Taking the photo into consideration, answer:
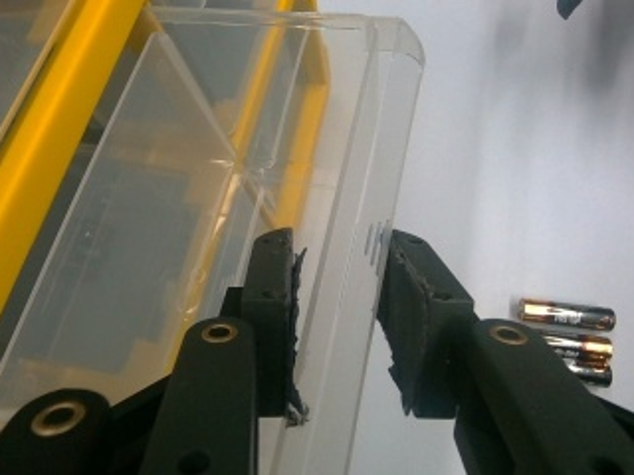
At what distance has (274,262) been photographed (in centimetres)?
9.1

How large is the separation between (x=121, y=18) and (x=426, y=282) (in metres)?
0.108

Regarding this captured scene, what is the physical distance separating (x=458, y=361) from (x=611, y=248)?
0.264 m

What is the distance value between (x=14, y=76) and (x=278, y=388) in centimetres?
9.8

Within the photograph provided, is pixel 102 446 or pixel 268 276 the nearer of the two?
pixel 102 446

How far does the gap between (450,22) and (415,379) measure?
1.182 feet

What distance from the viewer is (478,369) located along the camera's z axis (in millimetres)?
68

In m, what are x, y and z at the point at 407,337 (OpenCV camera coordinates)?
(0.018, 0.020, 0.086)

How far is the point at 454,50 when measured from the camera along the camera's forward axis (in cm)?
35.2

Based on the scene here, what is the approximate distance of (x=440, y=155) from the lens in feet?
1.052

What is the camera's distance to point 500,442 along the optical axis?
0.202ft

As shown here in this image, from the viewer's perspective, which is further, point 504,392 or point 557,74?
point 557,74

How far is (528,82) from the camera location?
0.333 m

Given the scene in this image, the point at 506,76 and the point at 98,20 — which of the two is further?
the point at 506,76

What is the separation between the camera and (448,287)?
80mm

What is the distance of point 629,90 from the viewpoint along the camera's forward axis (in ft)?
1.048

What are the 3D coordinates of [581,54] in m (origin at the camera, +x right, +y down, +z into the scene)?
(0.202, -0.140, 0.335)
